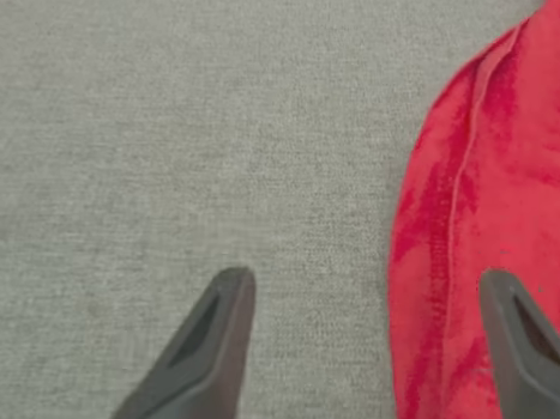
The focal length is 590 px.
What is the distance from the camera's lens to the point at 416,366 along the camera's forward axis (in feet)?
0.458

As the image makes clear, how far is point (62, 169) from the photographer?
0.683 ft

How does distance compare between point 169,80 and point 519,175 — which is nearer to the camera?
point 519,175

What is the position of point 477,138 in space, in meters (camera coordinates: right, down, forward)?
(0.062, -0.023, 0.180)

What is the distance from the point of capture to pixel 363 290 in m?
0.163

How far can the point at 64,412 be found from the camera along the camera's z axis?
0.149 metres

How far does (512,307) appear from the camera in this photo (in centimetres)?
8.8

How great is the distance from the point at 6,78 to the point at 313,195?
0.142m

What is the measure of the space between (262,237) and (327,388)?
53 millimetres

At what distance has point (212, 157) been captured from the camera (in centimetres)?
20.6

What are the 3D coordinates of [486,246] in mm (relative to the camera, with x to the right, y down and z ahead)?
(58, 10, 157)

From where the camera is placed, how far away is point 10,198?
201 mm

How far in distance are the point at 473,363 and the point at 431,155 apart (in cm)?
7.0

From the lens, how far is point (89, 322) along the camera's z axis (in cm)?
16.5

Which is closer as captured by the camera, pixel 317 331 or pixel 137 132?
pixel 317 331

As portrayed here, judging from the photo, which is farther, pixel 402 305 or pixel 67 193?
pixel 67 193

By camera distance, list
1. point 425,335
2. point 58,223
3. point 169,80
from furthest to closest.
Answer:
point 169,80
point 58,223
point 425,335

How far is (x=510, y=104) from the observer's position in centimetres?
18.9

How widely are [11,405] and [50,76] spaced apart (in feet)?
0.473

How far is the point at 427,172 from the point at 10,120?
15.2 cm

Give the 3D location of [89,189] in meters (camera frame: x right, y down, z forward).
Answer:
(-0.059, -0.006, 0.200)

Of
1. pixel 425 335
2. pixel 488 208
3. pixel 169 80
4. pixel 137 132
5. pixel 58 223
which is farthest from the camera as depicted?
pixel 169 80

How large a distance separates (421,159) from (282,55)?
0.099 m
